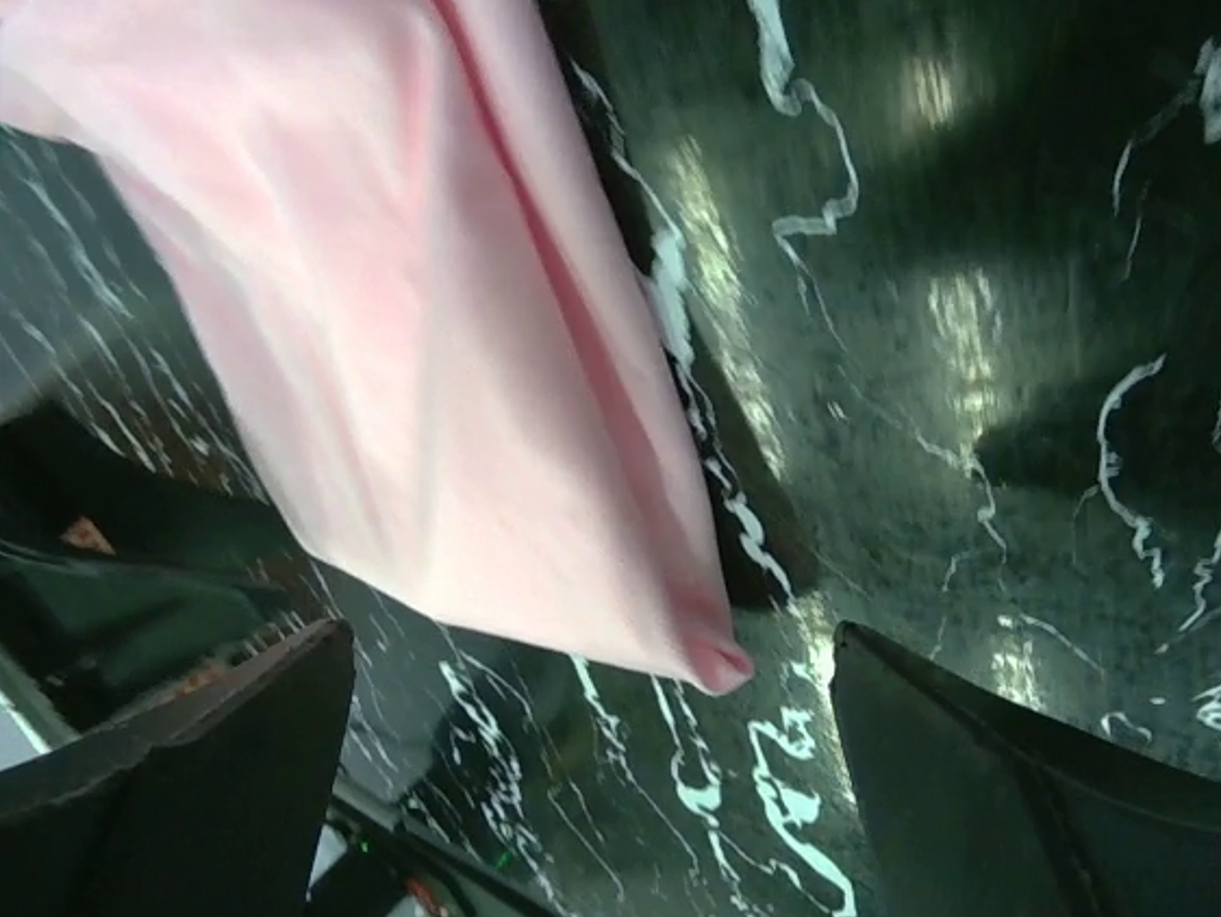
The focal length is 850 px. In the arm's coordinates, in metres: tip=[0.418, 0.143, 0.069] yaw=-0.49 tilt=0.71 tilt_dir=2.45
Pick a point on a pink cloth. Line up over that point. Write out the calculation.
Pink cloth: at (359, 183)
Spot straight below the gripper: (765, 477)
Gap right in the image ≈ -0.088 m
Gap up in the image ≈ 0.050 m
Image right, in the arm's axes = (cos(yaw), sin(yaw)) = (cos(-0.49), sin(-0.49)) = (0.882, -0.471)
Image up, in the arm's axes = (-sin(yaw), cos(yaw)) = (0.471, 0.882)
Move = gap right × image right + gap up × image up = -0.088 × (0.882, -0.471) + 0.050 × (0.471, 0.882) = (-0.054, 0.086) m
Goal = tip + move = (0.418, 0.143) + (-0.054, 0.086) = (0.364, 0.229) m
Distance to move = √((-0.054)² + 0.086²) = 0.102 m
Lined up to begin with (within 0.02 m)? 0.102 ≥ 0.02, so no
